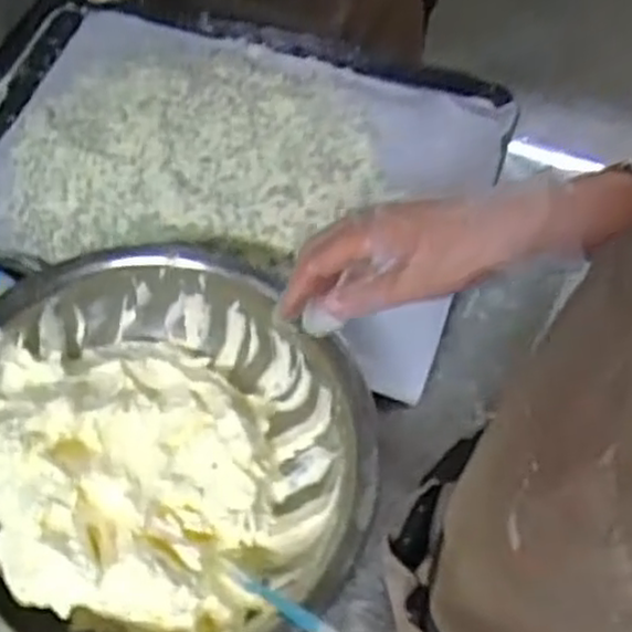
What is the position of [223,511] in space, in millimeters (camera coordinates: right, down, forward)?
(-78, 163, 651)

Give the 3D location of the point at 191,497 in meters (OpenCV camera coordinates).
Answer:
(-0.106, 0.154, 0.656)

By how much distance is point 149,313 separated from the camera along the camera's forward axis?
0.746 metres

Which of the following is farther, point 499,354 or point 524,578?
point 499,354

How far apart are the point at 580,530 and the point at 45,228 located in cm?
70.5

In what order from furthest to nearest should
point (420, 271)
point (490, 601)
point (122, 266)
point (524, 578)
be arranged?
point (122, 266)
point (420, 271)
point (490, 601)
point (524, 578)

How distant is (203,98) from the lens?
0.919m

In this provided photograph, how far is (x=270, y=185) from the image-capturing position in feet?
2.882

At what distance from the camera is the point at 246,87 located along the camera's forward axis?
0.938 metres

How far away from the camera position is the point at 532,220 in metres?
0.494

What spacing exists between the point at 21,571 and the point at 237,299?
0.298m

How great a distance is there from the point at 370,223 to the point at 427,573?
0.237 metres

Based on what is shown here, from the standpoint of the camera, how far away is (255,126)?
2.985ft

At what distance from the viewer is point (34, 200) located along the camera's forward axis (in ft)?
2.837

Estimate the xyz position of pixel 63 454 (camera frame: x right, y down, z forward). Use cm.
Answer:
(-21.1, 11.6, 63.1)

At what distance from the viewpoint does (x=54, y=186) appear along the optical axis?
0.866 metres

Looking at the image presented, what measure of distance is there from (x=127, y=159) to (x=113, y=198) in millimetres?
54

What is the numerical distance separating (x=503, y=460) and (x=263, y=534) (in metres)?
0.320

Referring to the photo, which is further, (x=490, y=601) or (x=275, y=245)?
(x=275, y=245)

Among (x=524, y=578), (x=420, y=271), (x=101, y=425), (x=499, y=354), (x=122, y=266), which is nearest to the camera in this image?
(x=524, y=578)

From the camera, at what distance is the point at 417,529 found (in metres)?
0.577

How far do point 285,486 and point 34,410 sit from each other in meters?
0.234

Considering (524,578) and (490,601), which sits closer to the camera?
(524,578)
